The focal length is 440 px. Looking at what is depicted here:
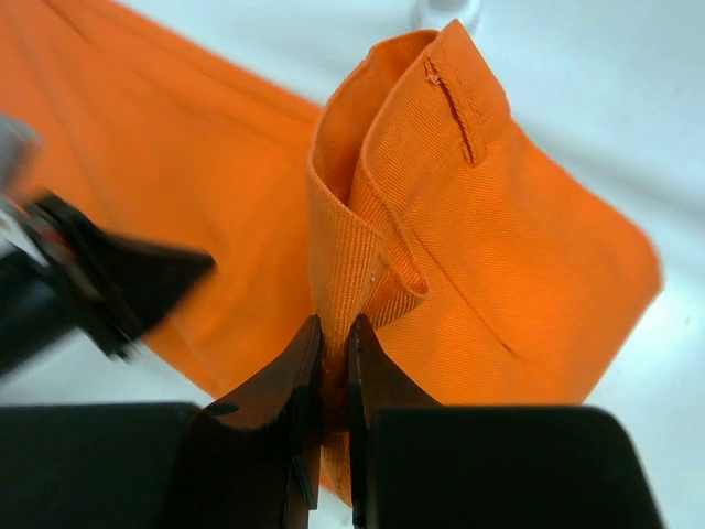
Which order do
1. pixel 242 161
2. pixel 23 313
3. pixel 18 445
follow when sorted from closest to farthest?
pixel 18 445, pixel 23 313, pixel 242 161

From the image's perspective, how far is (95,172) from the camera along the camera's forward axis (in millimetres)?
422

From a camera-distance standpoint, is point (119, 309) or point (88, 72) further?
point (88, 72)

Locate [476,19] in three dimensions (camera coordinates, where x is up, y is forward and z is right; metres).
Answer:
(0.223, 0.388, 0.110)

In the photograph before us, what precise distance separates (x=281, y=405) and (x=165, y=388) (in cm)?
35.8

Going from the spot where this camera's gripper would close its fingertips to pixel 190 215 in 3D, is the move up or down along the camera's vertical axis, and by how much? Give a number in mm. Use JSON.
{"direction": "up", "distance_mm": 67}

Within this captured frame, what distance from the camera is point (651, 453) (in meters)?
0.318

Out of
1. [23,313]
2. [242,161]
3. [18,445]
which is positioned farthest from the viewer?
[242,161]

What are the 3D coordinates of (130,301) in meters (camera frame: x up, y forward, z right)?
(-0.022, 0.286, -0.148)

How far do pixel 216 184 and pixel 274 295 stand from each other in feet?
0.394

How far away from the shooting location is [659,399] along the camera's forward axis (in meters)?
0.323

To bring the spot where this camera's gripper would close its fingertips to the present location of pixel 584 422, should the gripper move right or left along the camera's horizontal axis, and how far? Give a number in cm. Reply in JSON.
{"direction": "right", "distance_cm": 2.3}

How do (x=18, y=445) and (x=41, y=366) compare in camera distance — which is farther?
(x=41, y=366)

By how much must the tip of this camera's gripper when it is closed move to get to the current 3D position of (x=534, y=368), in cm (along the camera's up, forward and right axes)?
(-5.1, 15.2, 13.1)

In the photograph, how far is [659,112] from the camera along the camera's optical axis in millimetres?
356

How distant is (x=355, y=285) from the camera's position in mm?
128

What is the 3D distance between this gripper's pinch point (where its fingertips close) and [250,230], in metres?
0.250

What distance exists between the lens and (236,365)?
1.204 feet

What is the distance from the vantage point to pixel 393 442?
3.2cm

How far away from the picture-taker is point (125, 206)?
0.411 metres

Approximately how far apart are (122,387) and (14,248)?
0.206 meters

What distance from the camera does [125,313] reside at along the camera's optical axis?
27.9 cm

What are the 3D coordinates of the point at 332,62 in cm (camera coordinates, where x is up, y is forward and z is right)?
(19.5, 41.1, -2.1)

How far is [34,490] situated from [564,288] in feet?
1.087

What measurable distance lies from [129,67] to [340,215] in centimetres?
43.1

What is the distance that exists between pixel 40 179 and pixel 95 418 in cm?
51.0
